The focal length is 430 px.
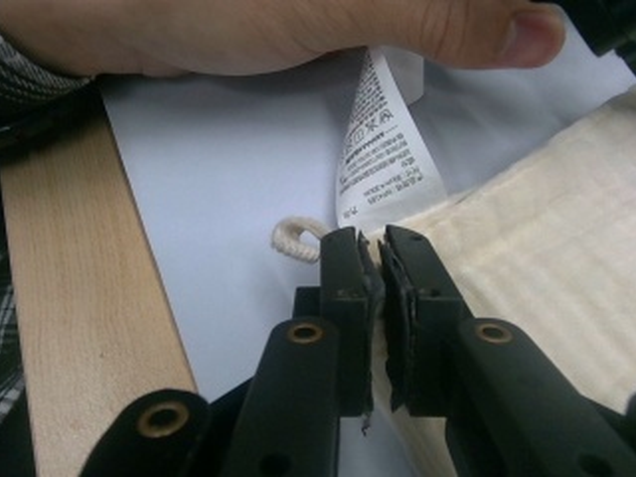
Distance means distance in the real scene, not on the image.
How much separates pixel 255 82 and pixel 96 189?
70 millimetres

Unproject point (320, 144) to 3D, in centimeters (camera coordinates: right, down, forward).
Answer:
(0.1, -3.3, 15.1)

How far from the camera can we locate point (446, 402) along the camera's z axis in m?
0.07

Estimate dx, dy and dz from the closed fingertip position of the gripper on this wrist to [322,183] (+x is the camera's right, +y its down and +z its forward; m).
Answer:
(-0.011, -0.025, 0.032)

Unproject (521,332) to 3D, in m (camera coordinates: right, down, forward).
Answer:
(0.032, 0.015, 0.067)

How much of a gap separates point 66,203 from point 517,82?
0.17 meters

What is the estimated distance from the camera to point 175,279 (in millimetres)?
132

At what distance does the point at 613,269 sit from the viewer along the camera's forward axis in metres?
0.09

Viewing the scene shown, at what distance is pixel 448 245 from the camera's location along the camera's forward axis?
10.9cm

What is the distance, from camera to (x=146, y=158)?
5.99 inches

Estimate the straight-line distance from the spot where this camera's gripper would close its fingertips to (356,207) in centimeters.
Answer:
1.5

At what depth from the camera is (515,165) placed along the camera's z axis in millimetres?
126

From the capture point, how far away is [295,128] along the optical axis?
154 millimetres

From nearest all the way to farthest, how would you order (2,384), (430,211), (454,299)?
(454,299) < (430,211) < (2,384)

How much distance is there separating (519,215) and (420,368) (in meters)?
0.06

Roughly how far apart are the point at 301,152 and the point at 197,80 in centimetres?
5.5

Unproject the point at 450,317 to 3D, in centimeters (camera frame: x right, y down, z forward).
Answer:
(2.3, 1.4, 7.4)

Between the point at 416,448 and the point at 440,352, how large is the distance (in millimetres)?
25

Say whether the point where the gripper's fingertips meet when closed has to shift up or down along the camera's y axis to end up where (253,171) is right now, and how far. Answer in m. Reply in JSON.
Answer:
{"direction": "up", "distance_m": 0.029}

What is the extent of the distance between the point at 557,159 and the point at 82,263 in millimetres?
153

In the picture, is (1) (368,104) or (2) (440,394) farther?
(1) (368,104)

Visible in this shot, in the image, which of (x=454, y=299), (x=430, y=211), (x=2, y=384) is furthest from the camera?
(x=2, y=384)

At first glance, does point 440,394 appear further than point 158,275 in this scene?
No

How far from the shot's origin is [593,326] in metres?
0.09

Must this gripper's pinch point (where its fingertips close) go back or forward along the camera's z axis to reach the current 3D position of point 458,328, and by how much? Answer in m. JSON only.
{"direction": "back", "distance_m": 0.042}

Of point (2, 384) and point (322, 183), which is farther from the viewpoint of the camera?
point (2, 384)

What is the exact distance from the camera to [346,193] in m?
0.12
